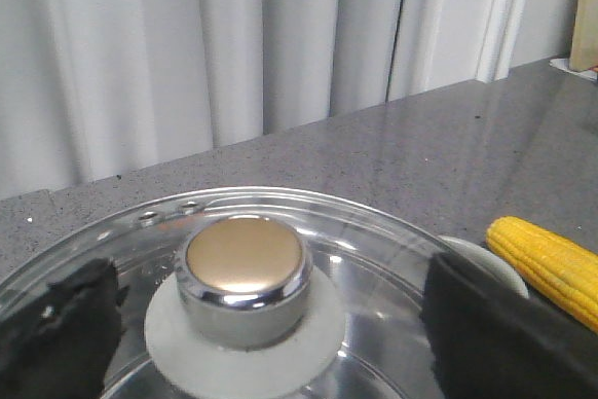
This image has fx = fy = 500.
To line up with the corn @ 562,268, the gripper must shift right.
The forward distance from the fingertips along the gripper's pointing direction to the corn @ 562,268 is 0.242 m.
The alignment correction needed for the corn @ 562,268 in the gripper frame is 0.229 m to the right and 0.137 m down.
